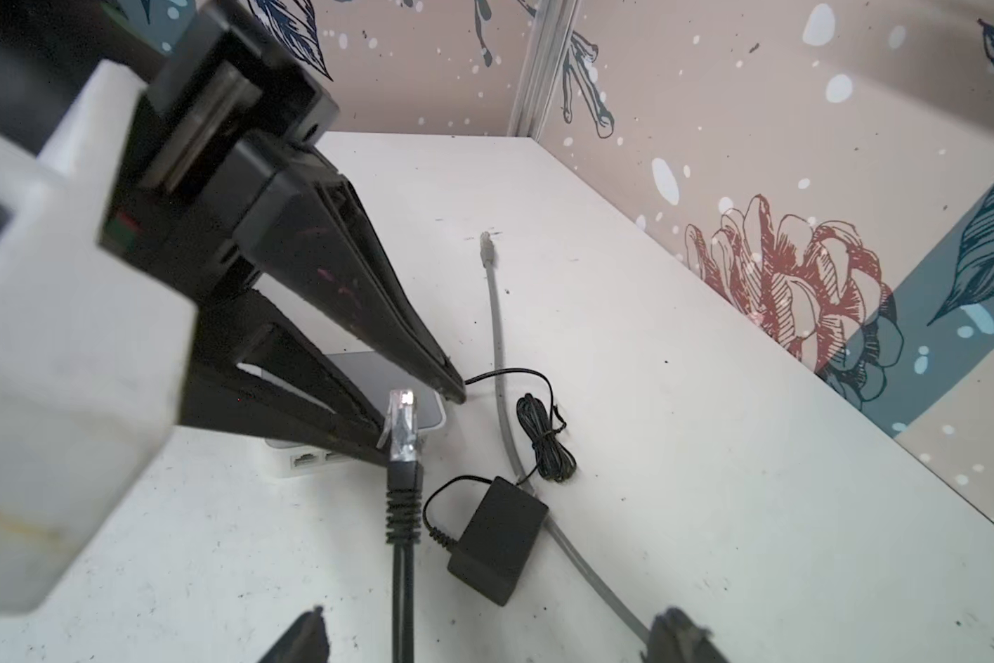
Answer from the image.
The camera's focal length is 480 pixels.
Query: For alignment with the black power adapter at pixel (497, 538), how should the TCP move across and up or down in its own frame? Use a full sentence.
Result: To line the gripper up with the black power adapter at pixel (497, 538) in its own frame, it should move 0.4 centimetres to the right and 9.7 centimetres down.
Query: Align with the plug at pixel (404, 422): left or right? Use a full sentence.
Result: Relative to the end effector, the plug at pixel (404, 422) falls on the left.
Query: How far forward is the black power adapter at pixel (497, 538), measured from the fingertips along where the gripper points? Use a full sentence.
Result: To be level with the black power adapter at pixel (497, 538), the gripper must still advance 11.6 centimetres.
